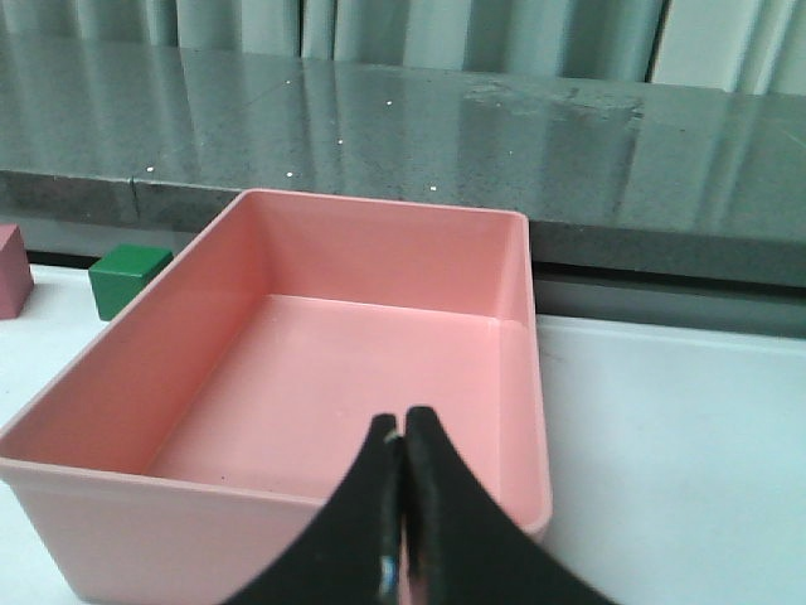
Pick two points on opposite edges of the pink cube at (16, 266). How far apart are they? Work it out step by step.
Physical size ≈ 7.9 cm
Edges: (16, 226), (16, 316)
Size in the image = 316 - 226 = 90 px
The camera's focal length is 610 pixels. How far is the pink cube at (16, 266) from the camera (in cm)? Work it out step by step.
Distance = focal length · physical size / size in the image = 610 · 7.9 / 90 = 53.5 cm
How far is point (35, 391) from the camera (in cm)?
45.3
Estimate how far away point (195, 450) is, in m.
0.392
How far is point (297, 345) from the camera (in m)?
0.492
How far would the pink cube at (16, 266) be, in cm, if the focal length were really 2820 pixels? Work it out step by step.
Distance = focal length · physical size / size in the image = 2820 · 7.9 / 90 = 247.5 cm
